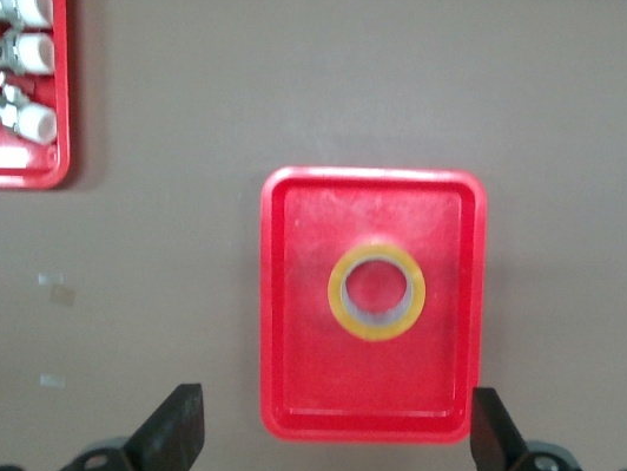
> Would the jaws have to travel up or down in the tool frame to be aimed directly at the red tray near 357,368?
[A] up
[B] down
[B] down
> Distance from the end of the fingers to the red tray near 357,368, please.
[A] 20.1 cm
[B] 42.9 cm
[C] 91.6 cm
[B] 42.9 cm
